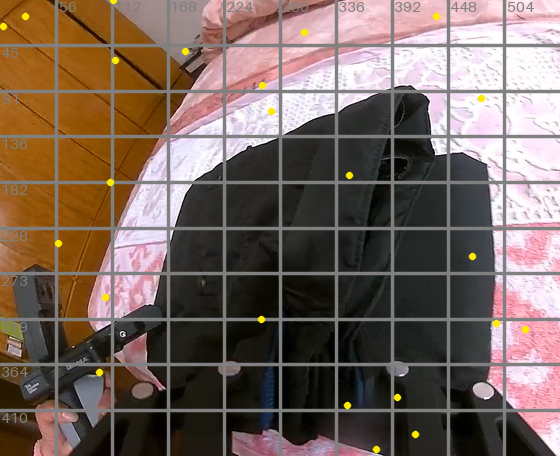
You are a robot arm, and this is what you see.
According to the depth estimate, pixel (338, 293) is 3.6 inches from the camera.
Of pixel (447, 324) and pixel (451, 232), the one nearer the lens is pixel (447, 324).
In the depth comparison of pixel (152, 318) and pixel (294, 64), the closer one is pixel (152, 318).
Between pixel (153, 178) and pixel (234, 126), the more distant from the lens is pixel (153, 178).
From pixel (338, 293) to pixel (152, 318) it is 7.7 inches.
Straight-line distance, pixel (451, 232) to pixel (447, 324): 2.3 inches.
